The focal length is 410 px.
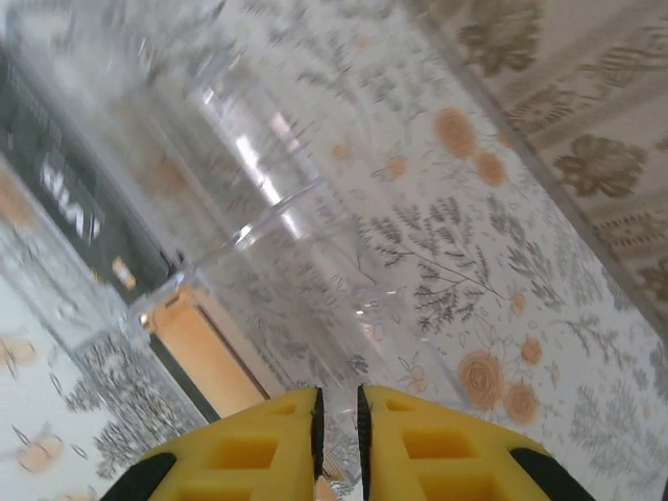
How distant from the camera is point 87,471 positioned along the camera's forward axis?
17.5 cm

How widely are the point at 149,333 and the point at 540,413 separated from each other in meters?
0.277

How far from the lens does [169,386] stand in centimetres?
19.5

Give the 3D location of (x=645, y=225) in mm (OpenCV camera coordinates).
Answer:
(273, -21, 357)

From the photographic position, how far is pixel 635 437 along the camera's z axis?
33.9 centimetres

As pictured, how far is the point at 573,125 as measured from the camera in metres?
0.335

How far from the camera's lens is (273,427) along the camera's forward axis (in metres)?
0.071

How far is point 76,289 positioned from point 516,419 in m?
0.285

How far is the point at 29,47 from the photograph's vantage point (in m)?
0.127

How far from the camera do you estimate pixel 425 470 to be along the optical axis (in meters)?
0.058

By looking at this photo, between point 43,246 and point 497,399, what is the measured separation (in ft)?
0.932

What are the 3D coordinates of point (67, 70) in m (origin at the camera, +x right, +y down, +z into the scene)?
(-0.090, -0.060, 0.134)

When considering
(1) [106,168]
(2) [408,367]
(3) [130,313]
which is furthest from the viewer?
(2) [408,367]

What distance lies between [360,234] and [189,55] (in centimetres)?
14.4

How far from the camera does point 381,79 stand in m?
0.288

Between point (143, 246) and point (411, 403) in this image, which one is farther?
point (143, 246)

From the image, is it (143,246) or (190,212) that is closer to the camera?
(143,246)
